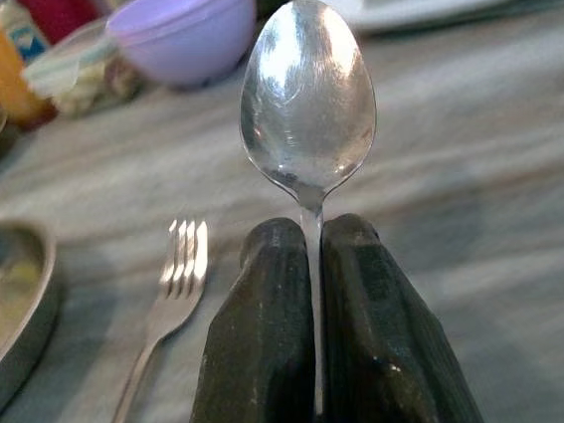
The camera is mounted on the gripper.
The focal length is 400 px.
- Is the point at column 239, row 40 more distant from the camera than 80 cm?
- no
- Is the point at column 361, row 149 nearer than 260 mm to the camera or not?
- yes
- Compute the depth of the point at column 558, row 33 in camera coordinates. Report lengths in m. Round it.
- 0.23 m
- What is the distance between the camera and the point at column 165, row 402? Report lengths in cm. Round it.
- 14 cm
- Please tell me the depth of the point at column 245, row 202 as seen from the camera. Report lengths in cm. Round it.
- 21 cm
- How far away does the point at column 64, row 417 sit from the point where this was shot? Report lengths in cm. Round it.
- 14 cm
